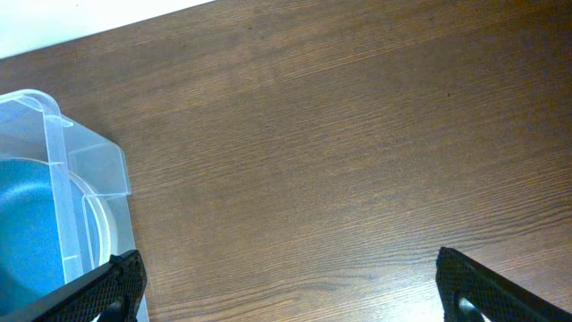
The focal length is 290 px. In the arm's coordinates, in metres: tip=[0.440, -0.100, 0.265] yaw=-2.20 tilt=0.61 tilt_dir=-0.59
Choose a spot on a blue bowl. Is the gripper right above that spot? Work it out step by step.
Blue bowl: at (30, 255)
Where the gripper would land: (289, 226)
Error right in the picture ≈ -0.304 m
Error up in the picture ≈ -0.036 m
Picture right, in the arm's axes = (cos(yaw), sin(yaw)) = (cos(-2.20), sin(-2.20)) = (-0.589, -0.808)
Picture up, in the arm's axes = (-sin(yaw), cos(yaw)) = (0.808, -0.589)
Move = error right × picture right + error up × picture up = -0.304 × (-0.589, -0.808) + (-0.036) × (0.808, -0.589) = (0.150, 0.267) m
Goal = tip + move = (0.440, -0.100) + (0.150, 0.267) = (0.590, 0.167) m
Length of the move = √(0.150² + 0.267²) = 0.306 m
Lined up (within 0.02 m)? 0.306 ≥ 0.02, so no
